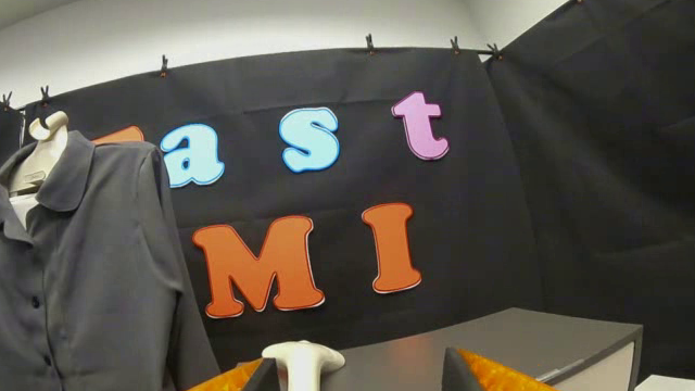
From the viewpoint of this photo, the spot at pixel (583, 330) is 39 cm away.
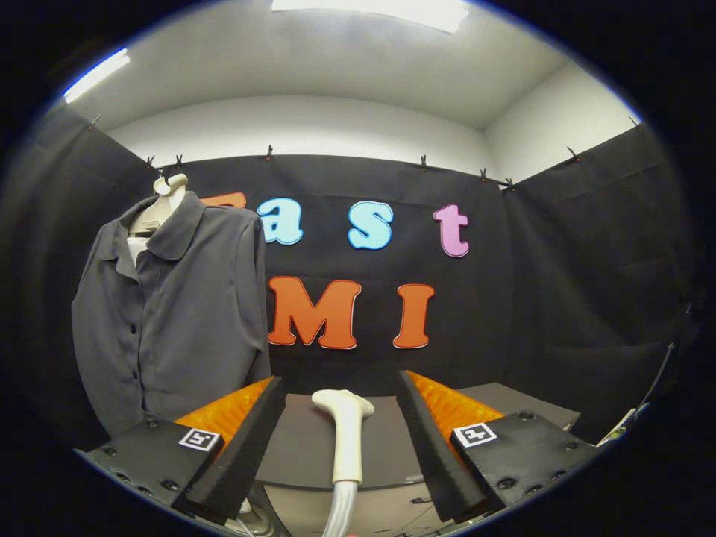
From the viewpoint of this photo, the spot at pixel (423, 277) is 109 cm away.
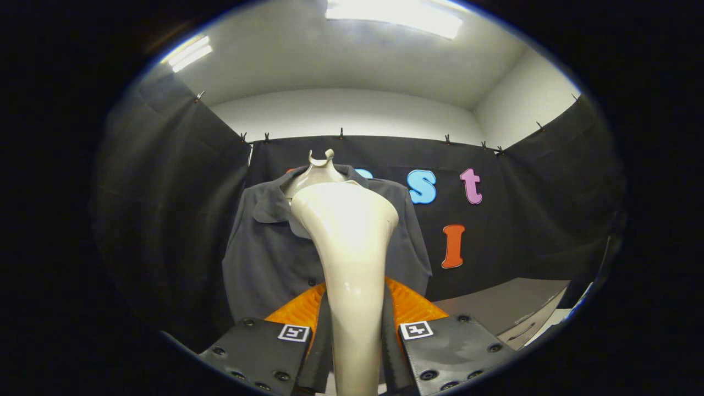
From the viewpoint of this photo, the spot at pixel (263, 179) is 114 cm away.
